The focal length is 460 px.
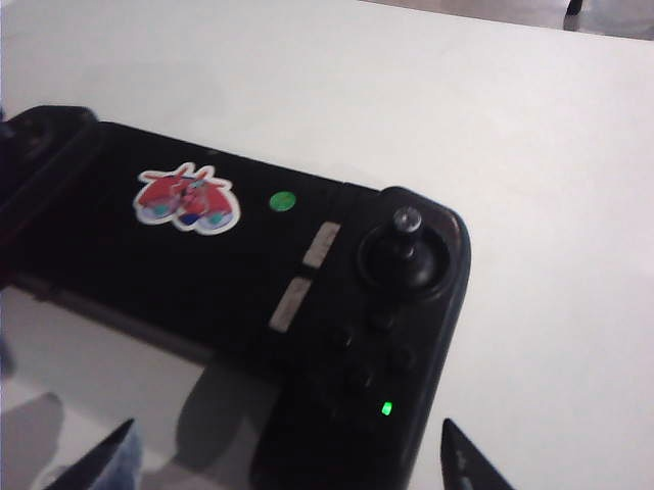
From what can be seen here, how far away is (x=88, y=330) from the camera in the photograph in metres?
0.188

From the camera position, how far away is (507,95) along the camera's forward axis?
0.244 m

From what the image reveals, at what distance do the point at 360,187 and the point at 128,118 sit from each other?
6.27 inches

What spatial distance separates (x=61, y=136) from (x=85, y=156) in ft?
0.049

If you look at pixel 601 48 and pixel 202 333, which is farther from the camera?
pixel 601 48

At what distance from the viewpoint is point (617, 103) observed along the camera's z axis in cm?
23.2

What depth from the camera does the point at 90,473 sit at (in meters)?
0.079

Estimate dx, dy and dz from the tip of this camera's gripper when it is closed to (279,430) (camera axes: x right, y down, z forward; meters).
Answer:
(-0.005, 0.011, 0.024)

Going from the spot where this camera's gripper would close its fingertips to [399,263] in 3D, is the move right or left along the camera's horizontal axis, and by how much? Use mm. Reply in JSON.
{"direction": "right", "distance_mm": 29}

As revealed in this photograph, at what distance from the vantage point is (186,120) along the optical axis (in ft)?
0.846

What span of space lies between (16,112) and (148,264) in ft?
0.604

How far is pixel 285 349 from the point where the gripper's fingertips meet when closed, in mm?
44

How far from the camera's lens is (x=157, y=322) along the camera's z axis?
0.508 ft

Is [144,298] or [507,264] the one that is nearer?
[144,298]

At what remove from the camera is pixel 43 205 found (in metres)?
0.181

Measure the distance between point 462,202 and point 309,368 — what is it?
0.114 meters

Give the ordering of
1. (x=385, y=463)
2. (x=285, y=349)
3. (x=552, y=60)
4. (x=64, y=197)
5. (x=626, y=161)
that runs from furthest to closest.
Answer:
(x=552, y=60), (x=626, y=161), (x=64, y=197), (x=285, y=349), (x=385, y=463)

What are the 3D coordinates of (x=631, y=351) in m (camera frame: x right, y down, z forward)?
(0.103, 0.037, 0.161)

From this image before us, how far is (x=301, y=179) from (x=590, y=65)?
0.584 ft

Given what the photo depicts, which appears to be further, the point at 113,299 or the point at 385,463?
the point at 113,299

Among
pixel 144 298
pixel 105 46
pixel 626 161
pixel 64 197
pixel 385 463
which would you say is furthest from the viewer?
pixel 105 46

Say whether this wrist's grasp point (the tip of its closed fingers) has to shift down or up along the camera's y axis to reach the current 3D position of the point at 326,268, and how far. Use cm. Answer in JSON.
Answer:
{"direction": "up", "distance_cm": 2.9}

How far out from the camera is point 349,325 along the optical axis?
0.135 m

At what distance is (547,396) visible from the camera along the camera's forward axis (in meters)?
0.156

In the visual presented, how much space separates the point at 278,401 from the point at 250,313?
0.035 meters

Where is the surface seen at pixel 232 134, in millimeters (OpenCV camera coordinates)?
(-54, -58, 248)

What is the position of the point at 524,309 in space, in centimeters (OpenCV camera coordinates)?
(7.2, 2.5, 17.5)
